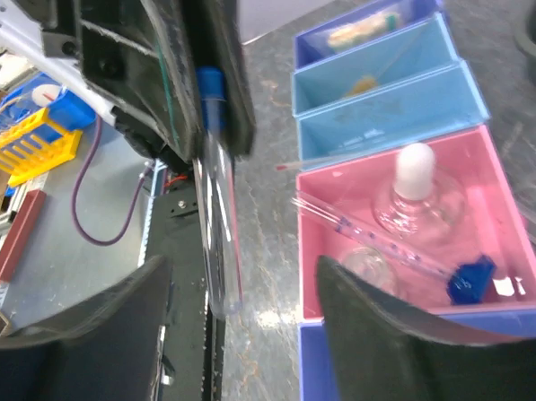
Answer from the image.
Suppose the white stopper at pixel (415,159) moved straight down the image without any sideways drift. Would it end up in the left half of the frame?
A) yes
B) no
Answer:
B)
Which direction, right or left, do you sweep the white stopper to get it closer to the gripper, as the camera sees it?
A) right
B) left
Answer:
B)
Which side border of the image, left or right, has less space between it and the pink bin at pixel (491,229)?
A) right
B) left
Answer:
A)
